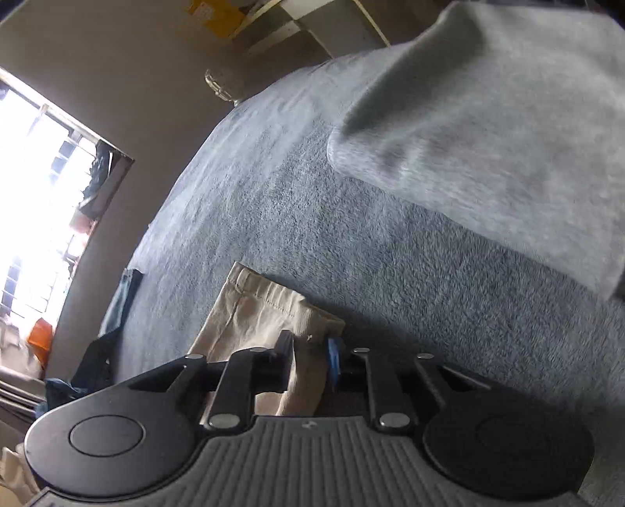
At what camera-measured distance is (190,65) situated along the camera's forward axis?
3.532 ft

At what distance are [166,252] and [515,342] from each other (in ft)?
1.67

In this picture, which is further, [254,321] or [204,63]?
[204,63]

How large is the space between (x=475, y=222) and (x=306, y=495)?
131 millimetres

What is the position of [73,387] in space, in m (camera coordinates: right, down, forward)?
(-0.504, 0.256, 0.426)

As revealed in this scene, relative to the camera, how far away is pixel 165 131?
1164mm

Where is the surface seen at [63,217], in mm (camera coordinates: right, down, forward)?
(-1769, -362, 1504)

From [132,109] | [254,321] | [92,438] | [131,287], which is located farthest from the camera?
[132,109]

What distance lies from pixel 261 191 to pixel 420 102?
0.22 meters

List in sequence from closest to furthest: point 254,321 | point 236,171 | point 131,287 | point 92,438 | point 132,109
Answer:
point 92,438
point 254,321
point 236,171
point 131,287
point 132,109

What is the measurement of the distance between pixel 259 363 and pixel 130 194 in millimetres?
1441

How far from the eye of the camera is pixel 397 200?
19.4cm

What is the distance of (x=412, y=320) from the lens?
0.491ft

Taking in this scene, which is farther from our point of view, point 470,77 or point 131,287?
point 131,287

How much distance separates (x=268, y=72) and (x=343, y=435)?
5.262 ft

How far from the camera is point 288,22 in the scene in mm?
827

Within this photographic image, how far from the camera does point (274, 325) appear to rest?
0.18 metres

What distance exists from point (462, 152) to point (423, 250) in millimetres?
63

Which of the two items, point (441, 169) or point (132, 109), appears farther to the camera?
point (132, 109)

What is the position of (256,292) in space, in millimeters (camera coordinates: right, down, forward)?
(-38, 18, 203)

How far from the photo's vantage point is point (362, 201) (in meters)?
0.22

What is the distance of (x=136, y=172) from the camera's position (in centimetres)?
116.5

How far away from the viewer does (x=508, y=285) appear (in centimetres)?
12.1
